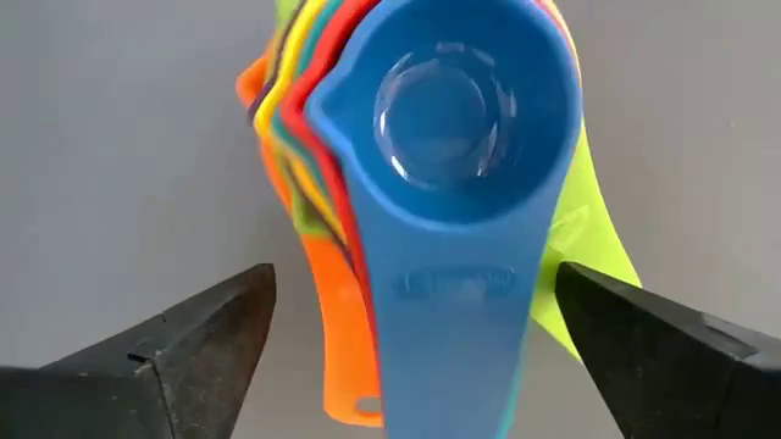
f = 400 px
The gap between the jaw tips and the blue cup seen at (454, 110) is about 4.7 cm.
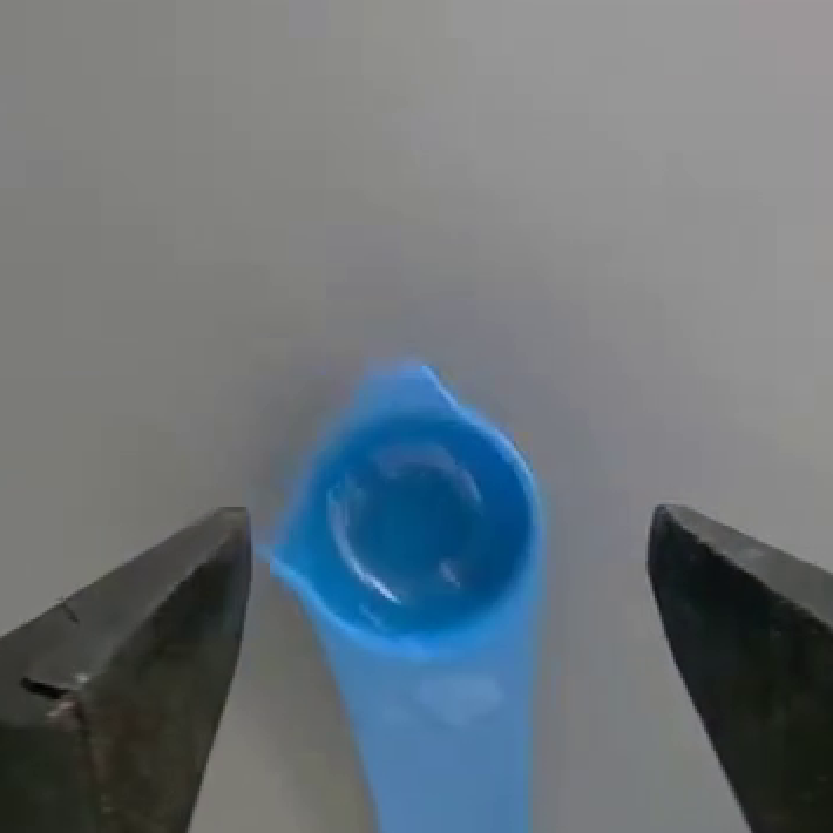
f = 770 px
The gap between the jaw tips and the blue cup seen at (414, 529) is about 5.7 cm.
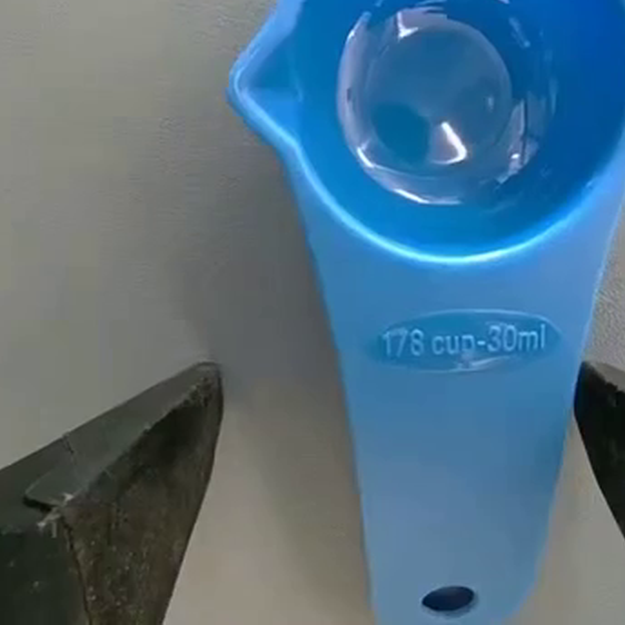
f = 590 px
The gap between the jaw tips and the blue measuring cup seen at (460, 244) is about 3.6 cm.
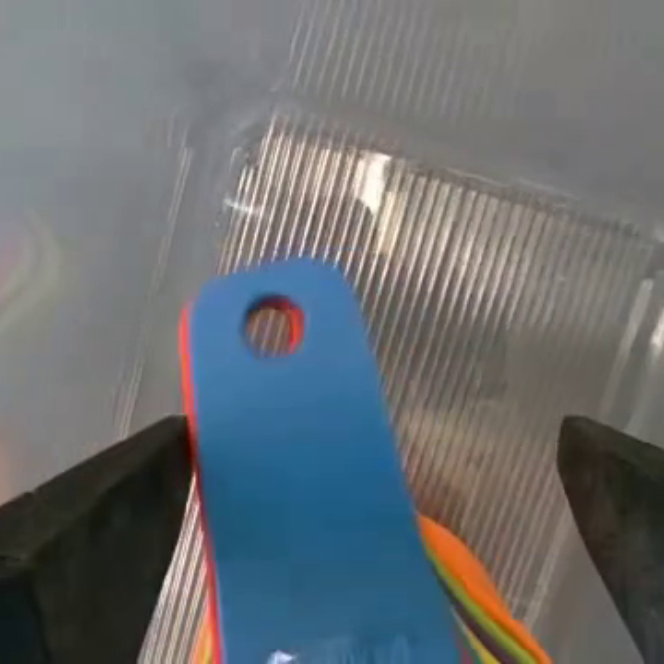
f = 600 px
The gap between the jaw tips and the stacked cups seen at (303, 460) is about 2.0 cm.
